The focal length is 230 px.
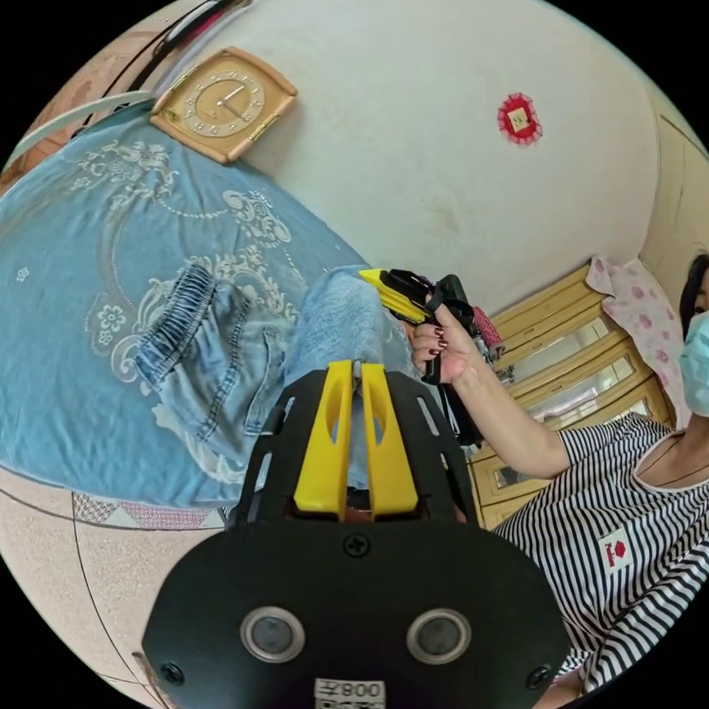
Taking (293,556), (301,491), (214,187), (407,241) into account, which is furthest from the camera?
(407,241)

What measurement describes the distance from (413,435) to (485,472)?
2105mm

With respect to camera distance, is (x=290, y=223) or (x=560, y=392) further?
(x=560, y=392)

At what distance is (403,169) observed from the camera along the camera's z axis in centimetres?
83.8

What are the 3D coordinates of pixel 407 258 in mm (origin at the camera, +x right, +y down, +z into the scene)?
(313, -572, 1290)

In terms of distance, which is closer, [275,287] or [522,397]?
[275,287]

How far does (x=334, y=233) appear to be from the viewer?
102.4cm

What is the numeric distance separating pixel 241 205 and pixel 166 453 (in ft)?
2.157

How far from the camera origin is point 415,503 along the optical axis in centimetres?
5.9

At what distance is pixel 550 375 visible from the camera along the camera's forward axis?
1.495 meters

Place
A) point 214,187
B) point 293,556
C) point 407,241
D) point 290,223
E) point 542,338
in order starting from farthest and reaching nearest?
point 542,338 > point 407,241 > point 290,223 > point 214,187 > point 293,556

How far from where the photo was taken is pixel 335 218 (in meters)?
1.010

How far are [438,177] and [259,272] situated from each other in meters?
0.969

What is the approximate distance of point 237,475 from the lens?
0.847 ft

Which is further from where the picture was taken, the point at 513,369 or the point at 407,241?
the point at 513,369

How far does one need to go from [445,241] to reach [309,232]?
83.6 centimetres

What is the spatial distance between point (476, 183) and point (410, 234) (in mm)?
456

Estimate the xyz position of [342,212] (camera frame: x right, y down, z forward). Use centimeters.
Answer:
(-5.9, -67.6, 98.8)

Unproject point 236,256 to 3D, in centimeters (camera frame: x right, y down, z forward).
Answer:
(-26.5, -22.4, 45.9)

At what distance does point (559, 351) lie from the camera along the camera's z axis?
1.505 metres

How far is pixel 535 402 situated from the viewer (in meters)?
1.517

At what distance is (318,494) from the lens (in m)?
0.061
